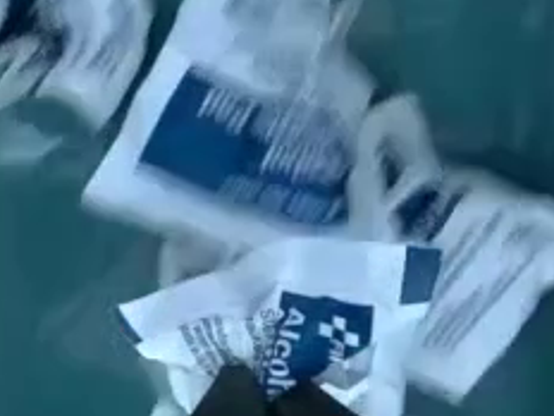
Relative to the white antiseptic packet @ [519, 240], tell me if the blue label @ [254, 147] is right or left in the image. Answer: left
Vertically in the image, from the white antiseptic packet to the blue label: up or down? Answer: up
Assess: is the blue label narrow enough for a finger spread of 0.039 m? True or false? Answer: True.
